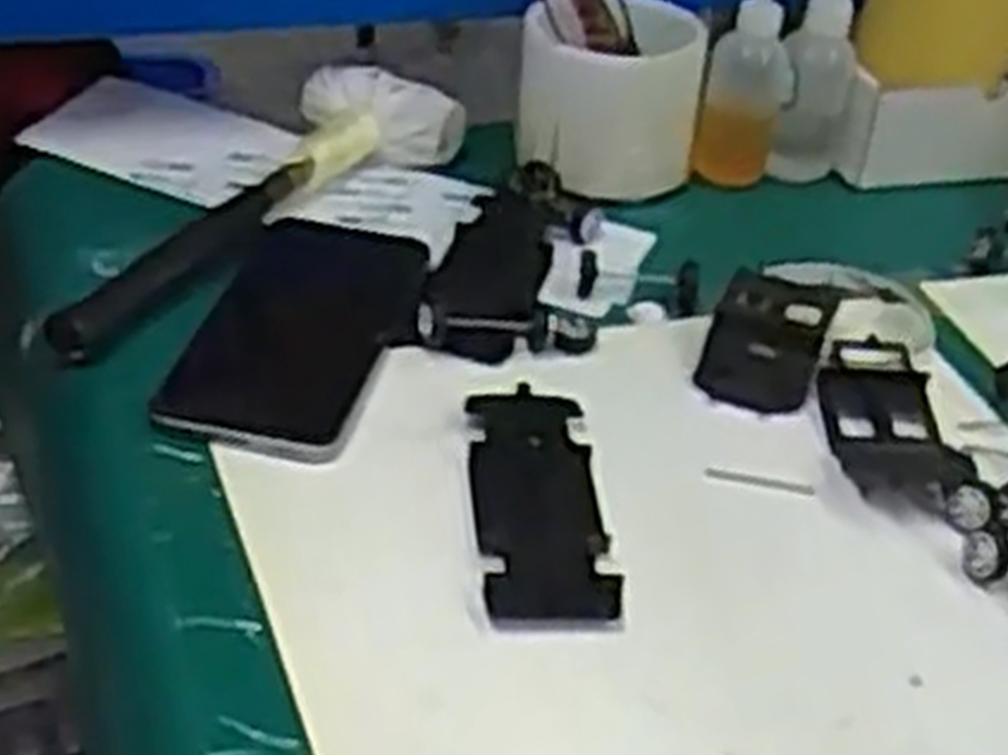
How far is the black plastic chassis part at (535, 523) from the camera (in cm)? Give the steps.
Edges: (527, 386), (557, 629)
Real span ≈ 9.0 cm
Span in the image = √((557 − 527)² + (629 − 386)²) = 245 px
Focal length ≈ 1650 px
Depth = focal length × real span / span in the image = 1650 × 9.0 / 245 = 60.6 cm
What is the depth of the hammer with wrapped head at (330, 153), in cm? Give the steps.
Edges: (40, 332), (454, 100)
Real span ≈ 21.3 cm
Span in the image = √((454 − 40)² + (332 − 100)²) = 475 px
Depth = focal length × real span / span in the image = 1650 × 21.3 / 475 = 74.0 cm
